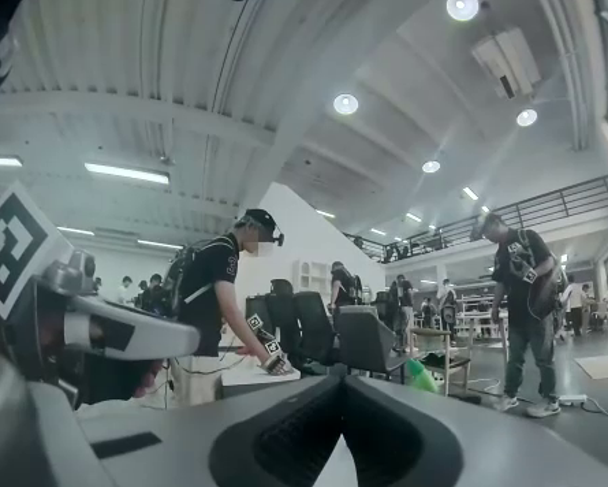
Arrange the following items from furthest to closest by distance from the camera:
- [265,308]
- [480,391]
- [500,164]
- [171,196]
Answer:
[500,164]
[171,196]
[265,308]
[480,391]

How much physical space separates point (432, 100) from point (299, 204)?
4.249m

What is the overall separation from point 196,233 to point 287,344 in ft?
13.444

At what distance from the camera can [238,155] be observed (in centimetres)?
253.0

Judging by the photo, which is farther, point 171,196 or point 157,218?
point 157,218

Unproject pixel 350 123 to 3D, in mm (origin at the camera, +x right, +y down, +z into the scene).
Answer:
(1177, -3391, 5359)

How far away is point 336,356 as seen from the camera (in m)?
1.497

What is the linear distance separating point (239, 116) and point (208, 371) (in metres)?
2.179

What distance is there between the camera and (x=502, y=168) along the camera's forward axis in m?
3.976

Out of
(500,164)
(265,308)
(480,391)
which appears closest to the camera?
(480,391)

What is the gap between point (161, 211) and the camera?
4.029m

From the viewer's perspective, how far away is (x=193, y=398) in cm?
80.6

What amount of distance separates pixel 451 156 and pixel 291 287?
642.6 centimetres

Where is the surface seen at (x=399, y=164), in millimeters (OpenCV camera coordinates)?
(3171, -2799, 6434)

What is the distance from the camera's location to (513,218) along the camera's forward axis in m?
3.683

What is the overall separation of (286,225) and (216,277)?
133.88 inches

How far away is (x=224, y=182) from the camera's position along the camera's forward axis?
3.086 meters

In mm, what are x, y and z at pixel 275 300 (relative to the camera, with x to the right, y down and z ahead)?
(-314, 591, 2139)

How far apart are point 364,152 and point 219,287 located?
21.580ft

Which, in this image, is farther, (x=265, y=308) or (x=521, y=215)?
(x=521, y=215)

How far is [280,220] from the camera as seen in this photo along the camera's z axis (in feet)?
14.248

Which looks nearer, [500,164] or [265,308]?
[265,308]

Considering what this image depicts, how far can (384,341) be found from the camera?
114.0 cm
